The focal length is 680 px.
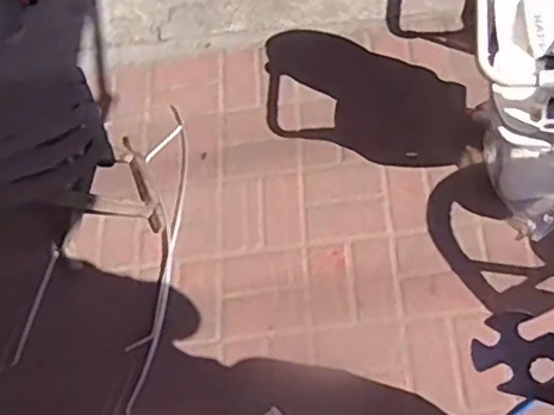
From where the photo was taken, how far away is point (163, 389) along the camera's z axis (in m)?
1.50

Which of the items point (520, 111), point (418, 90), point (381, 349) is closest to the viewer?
point (520, 111)

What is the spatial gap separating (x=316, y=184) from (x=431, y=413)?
0.58m

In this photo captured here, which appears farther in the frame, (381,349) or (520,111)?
(381,349)

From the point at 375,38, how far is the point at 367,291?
0.68 meters

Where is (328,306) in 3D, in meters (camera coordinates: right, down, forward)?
(0.118, 0.217, 1.510)

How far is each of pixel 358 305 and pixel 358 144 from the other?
0.40m

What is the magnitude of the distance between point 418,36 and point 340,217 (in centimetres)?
54.2

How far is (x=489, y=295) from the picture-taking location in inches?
56.56

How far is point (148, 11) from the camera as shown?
1932 millimetres

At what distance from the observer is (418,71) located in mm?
1699

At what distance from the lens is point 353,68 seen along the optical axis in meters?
1.74

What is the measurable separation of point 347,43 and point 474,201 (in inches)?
21.78

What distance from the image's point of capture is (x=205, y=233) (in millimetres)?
1660

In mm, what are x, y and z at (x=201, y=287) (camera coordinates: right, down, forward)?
(-167, 182, 1603)

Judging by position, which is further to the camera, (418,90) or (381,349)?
(418,90)

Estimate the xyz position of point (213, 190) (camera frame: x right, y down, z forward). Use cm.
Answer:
(-15.0, -4.3, 170.1)

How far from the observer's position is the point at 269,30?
1.83 meters

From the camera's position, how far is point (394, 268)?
1.51 m

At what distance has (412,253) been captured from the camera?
1.51 m

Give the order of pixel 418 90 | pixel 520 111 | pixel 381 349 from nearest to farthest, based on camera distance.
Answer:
pixel 520 111
pixel 381 349
pixel 418 90

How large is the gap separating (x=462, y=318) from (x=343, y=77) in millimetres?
681
